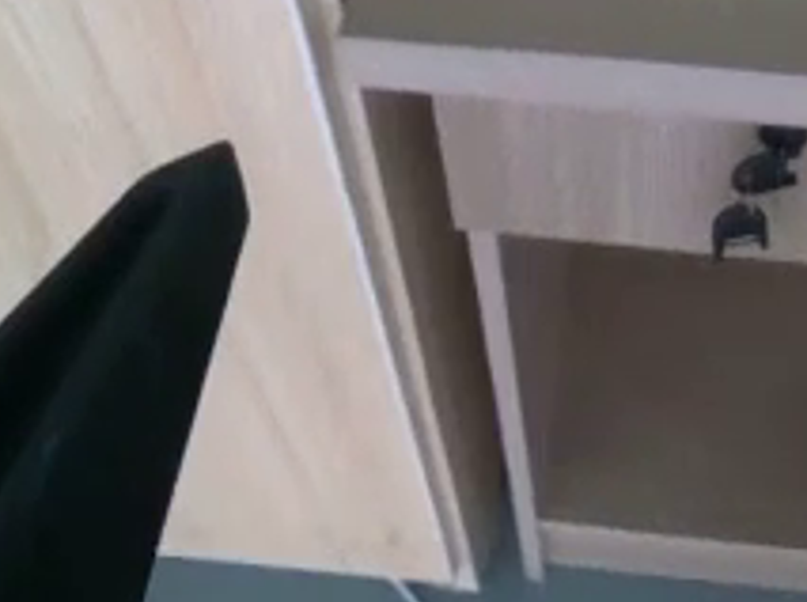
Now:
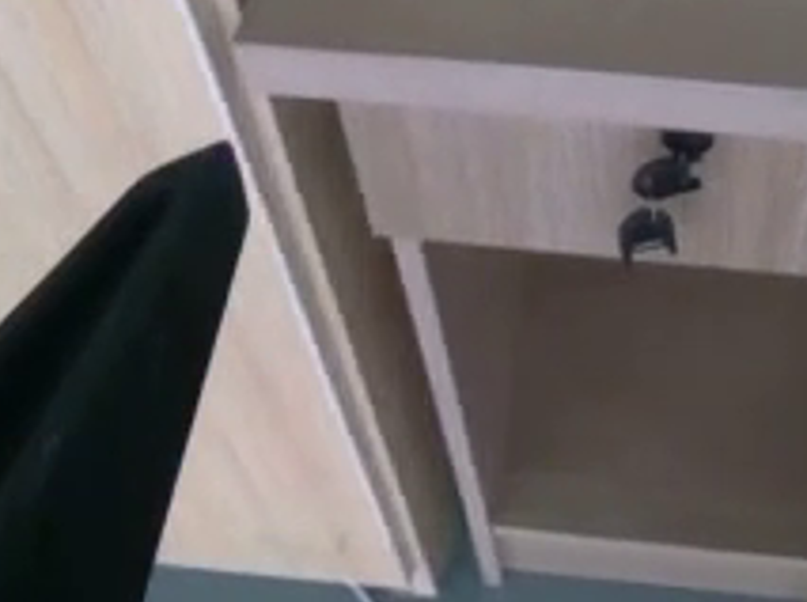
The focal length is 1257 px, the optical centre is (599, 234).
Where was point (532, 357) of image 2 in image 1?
[575, 353]
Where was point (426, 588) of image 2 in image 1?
[469, 583]
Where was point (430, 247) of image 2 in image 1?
[506, 241]
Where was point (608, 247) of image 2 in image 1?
[697, 242]
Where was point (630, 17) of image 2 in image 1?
[733, 12]
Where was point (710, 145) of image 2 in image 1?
[806, 140]
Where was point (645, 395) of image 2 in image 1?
[689, 391]
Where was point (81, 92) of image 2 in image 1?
[177, 85]
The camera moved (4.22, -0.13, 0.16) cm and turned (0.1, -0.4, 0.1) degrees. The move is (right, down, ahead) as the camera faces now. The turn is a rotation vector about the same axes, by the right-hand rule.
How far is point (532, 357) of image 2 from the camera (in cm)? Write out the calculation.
In image 1: (575, 353)
Lens distortion: small
Corrected for the turn = (575, 353) rotated by (-0.1, 0.4, -0.1) degrees = (584, 355)
Disparity in x = 584 - 532 = 52 px
Pixels from centre = 584 - 599 = -15 px
Depth = (focal length * move right - pixels from centre * move ahead) / disparity = (1257 * 4.22 - (-15) * 0.16) / 52 = (5304.54 - (-2.4)) / 52 = 5306.94 / 52 = 102.1 cm
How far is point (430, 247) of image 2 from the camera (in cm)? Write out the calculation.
In image 1: (506, 241)
Lens distortion: small
Corrected for the turn = (506, 241) rotated by (-0.1, 0.4, -0.1) degrees = (515, 243)
Disparity in x = 515 - 430 = 85 px
Pixels from centre = 515 - 599 = -84 px
Depth = (focal length * move right - pixels from centre * move ahead) / disparity = (1257 * 4.22 - (-84) * 0.16) / 85 = (5304.54 - (-13.44)) / 85 = 5317.98 / 85 = 62.6 cm
